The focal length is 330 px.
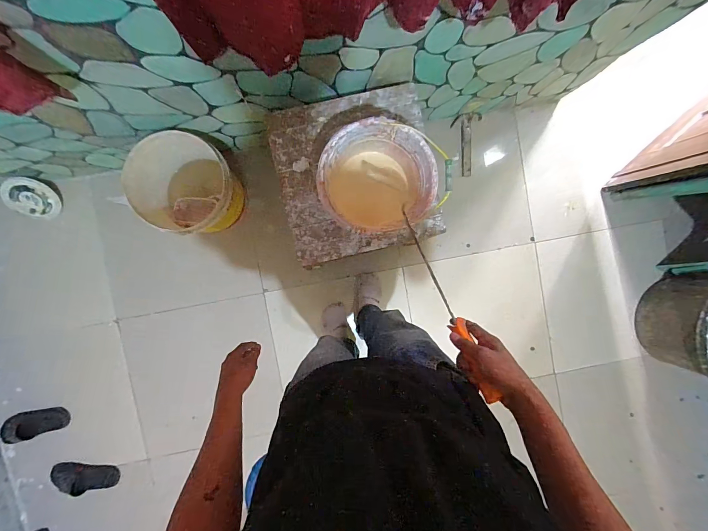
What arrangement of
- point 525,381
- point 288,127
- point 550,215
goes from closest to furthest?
point 525,381, point 288,127, point 550,215

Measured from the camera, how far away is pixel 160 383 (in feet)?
4.79

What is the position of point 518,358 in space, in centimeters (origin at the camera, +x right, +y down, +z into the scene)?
(76.3, 43.0, 154.3)

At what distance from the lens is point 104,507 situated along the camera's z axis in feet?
5.04

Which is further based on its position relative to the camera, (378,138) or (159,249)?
(159,249)

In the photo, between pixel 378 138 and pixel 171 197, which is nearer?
pixel 378 138

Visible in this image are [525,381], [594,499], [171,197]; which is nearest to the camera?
[594,499]

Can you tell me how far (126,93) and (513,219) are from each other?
1.44 m

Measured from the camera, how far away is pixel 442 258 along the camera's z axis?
1.49m

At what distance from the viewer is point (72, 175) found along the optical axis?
4.223ft

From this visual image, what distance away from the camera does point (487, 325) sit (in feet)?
5.07

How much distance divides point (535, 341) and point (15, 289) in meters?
2.27

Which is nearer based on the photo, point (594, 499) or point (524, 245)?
point (594, 499)

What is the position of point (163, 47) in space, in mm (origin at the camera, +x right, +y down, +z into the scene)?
(-391, -448, 684)

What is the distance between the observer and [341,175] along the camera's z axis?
36.57 inches

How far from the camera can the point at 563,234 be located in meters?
1.45

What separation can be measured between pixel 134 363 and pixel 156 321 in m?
0.21

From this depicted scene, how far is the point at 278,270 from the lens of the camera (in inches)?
56.67

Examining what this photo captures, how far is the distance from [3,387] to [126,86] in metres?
1.47

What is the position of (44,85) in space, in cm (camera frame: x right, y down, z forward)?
(-56.4, -32.7, 60.6)

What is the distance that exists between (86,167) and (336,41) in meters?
1.12

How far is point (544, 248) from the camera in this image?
1.46 m

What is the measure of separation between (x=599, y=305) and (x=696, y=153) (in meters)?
0.70
